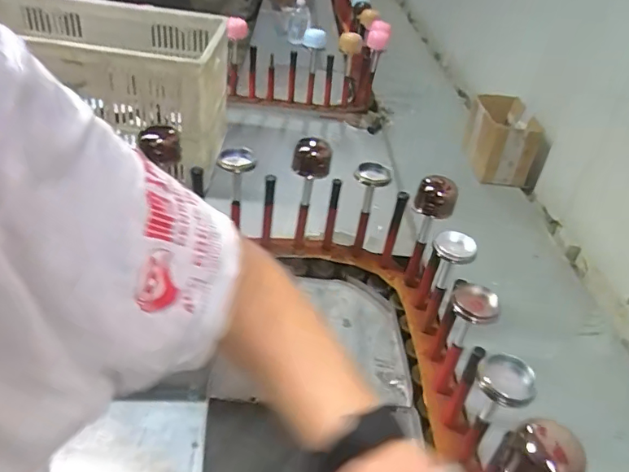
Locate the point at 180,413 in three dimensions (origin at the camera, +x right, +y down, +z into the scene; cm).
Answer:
(-21.3, 28.2, 82.5)

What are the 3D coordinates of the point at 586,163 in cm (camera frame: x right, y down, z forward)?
(57.4, -15.4, 102.8)

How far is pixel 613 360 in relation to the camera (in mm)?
786

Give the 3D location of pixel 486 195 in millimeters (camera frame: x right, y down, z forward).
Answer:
(428, -101, 1231)

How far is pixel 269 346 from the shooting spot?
0.34 metres

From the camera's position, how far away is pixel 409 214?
40.04 inches

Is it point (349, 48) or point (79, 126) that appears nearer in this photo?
point (79, 126)

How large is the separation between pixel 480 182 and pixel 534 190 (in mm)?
128

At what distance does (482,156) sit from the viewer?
1186 millimetres

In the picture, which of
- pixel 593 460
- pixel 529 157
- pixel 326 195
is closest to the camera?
pixel 593 460

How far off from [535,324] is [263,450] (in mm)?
490

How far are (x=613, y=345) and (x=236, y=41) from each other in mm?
1071

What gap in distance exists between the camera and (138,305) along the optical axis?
273 millimetres

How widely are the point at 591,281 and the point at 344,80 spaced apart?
850 mm

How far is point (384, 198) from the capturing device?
0.94 meters

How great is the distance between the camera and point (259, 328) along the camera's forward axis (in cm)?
34.7

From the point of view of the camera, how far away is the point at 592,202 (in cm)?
100.4

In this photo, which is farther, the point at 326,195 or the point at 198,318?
the point at 326,195

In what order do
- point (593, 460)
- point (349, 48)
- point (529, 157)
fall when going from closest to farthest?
point (593, 460) < point (529, 157) < point (349, 48)

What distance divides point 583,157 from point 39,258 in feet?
3.58

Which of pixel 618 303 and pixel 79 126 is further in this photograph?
pixel 618 303

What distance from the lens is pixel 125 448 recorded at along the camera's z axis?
0.78 m

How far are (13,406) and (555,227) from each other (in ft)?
3.64
